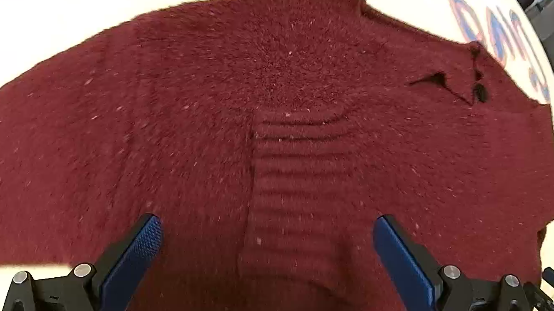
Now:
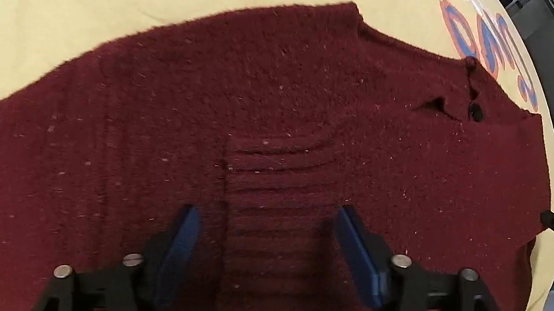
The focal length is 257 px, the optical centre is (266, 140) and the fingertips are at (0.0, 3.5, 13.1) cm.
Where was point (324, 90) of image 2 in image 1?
[329, 56]
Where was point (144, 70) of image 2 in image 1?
[174, 36]
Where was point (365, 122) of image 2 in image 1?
[375, 102]
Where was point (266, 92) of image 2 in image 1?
[277, 56]
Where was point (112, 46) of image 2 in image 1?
[147, 16]
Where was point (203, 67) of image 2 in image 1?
[224, 35]
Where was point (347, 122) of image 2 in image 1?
[359, 100]
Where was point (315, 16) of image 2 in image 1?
out of view
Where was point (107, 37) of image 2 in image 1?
[143, 11]
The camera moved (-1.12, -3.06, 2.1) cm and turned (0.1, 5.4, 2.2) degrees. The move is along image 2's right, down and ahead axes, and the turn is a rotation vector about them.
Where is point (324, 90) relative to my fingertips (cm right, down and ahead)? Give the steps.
Match in image 1: (329, 56)
Lens distortion: too large to triangulate
Depth by eye ≈ 16.6 cm
Right of the camera ≈ 3.9 cm
Down from the camera ≈ -3.4 cm
Offset = (right, down, depth) - fingertips = (3.9, -3.4, 16.6) - (0.0, 3.5, 13.1) = (3.9, -6.9, 3.5) cm
Between the fingers? no
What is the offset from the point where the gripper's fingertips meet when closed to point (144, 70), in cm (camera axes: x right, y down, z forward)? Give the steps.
Match in image 1: (174, 36)
Lens distortion: too large to triangulate
Depth by eye ≈ 14.0 cm
Right of the camera ≈ -7.4 cm
Down from the camera ≈ -4.3 cm
Offset = (right, down, depth) - fingertips = (-7.4, -4.3, 14.0) - (0.0, 3.5, 13.1) = (-7.4, -7.8, 0.9) cm
Between the fingers? no
